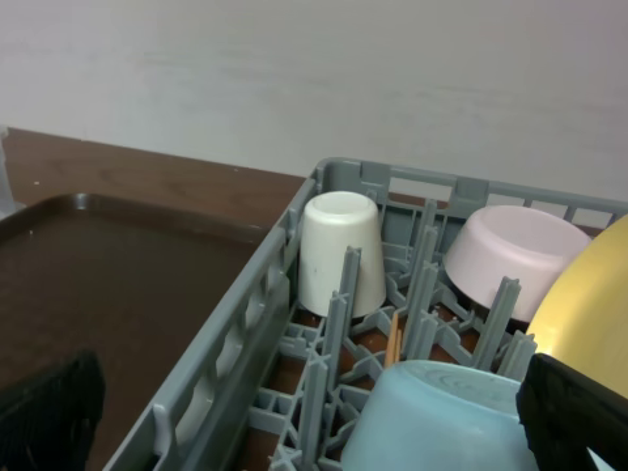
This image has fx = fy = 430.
<question>What distance separates the surface at (121, 351) from the camera in mm? Answer in a sentence.</question>
<answer>That's 316 mm.</answer>
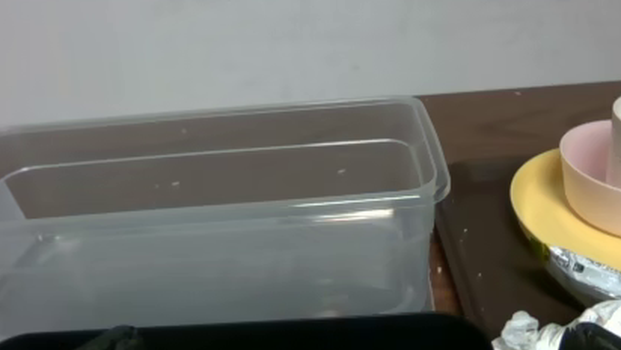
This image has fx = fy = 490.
<question>What distance separates the surface at (67, 189) from the camera in mm? Answer in a sentence.</question>
<answer>That's 388 mm.</answer>
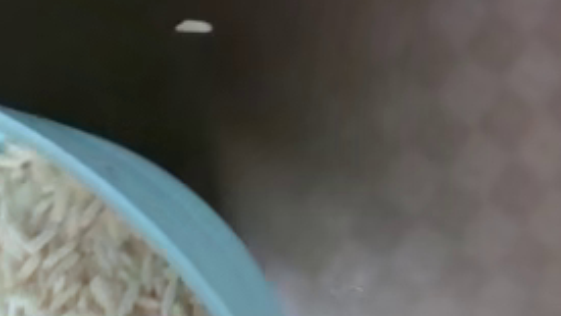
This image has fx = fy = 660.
<question>What distance separates the surface at (417, 286) from the camera in mm? Answer in a sentence.</question>
<answer>That's 154 mm.</answer>
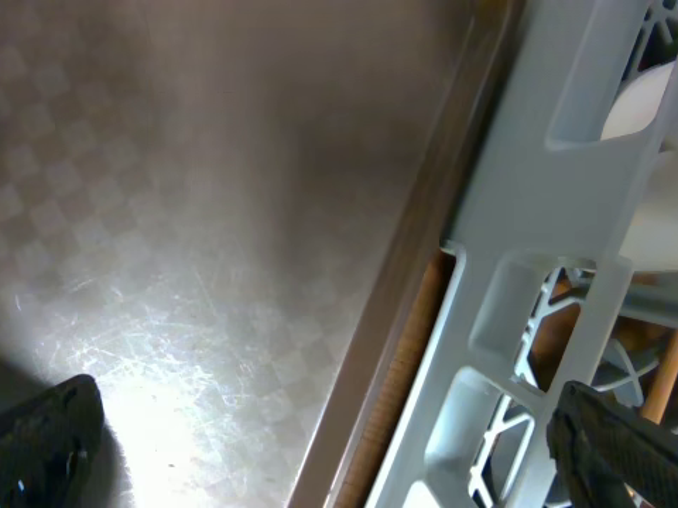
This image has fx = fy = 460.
<question>What distance separates the surface at (675, 407) from the camera in mm? Answer in a sentence.</question>
<answer>That's 202 mm.</answer>
